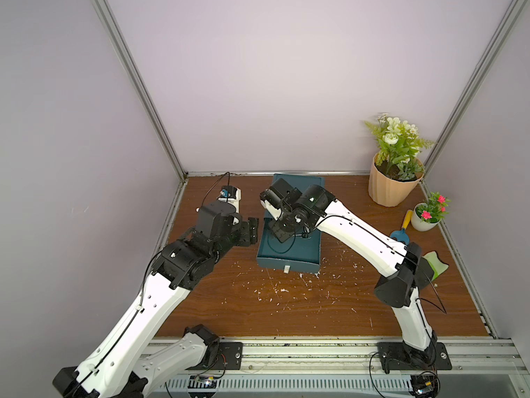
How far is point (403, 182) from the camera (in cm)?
95.0
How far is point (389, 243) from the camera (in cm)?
50.5
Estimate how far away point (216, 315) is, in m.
0.830
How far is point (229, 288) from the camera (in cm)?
88.5
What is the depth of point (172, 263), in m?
0.444
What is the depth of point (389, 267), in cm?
48.6
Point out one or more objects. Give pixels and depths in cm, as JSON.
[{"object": "small white pot pink flowers", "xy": [424, 218], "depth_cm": 93.2}, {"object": "beige ribbed flower pot", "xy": [385, 191], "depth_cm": 102.0}, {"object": "green plant white flowers", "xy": [400, 142], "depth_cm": 91.4}]
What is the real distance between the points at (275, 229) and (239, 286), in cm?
33.5
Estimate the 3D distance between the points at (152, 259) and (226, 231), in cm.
13.6
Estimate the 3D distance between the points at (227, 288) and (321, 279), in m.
0.334
